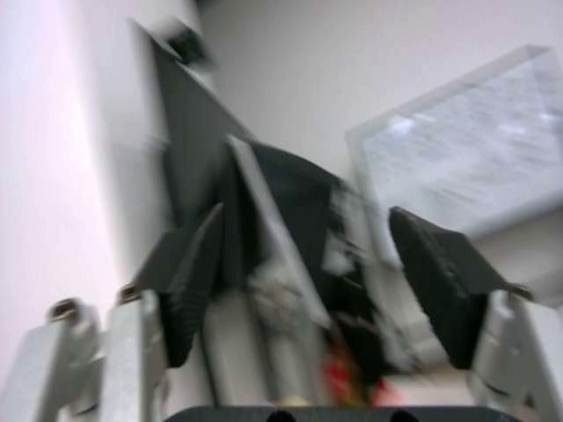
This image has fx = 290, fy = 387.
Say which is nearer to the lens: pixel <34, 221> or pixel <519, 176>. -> pixel <34, 221>
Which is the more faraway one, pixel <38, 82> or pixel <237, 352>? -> pixel <237, 352>
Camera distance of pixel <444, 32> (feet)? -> 7.7
